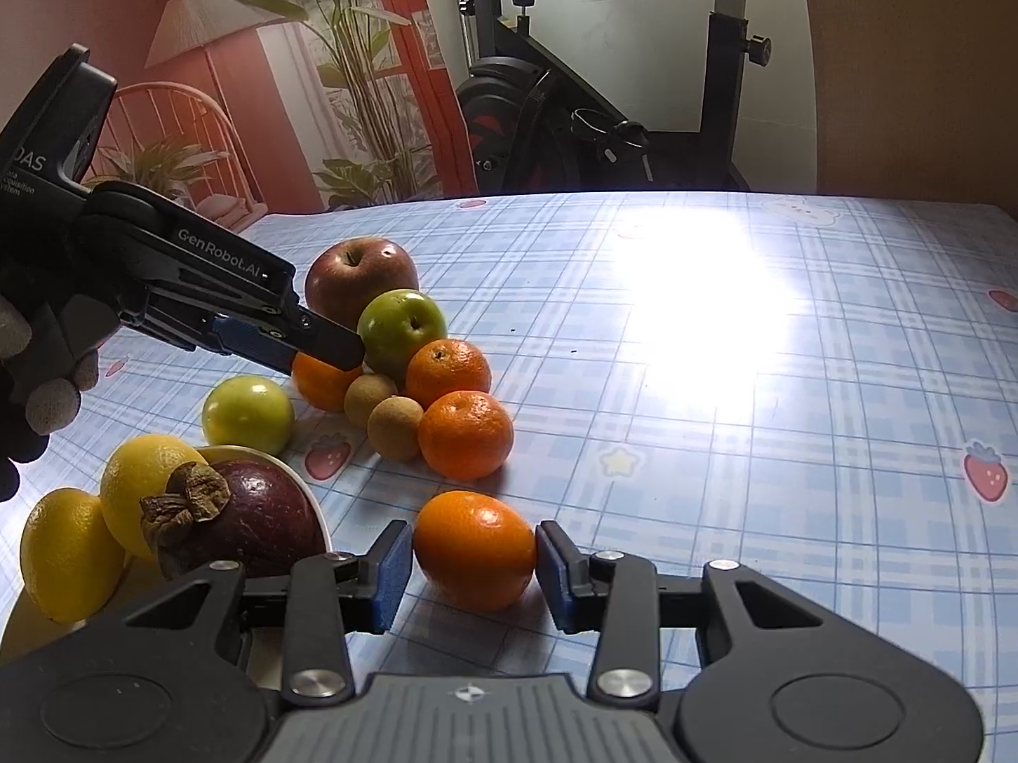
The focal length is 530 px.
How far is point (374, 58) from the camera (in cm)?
92.1
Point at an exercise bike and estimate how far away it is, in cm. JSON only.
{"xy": [541, 129], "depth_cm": 105.5}
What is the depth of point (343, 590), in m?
0.094
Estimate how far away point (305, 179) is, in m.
0.964
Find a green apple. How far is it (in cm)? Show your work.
Location: (397, 322)
Opposite edges: (367, 364), (428, 297)
Size in the image = √((428 - 367)² + (364 - 297)²) = 91 px
True size ≈ 4.4 cm
Depth = focal length × true size / size in the image = 530 × 4.4 / 91 = 25.6 cm
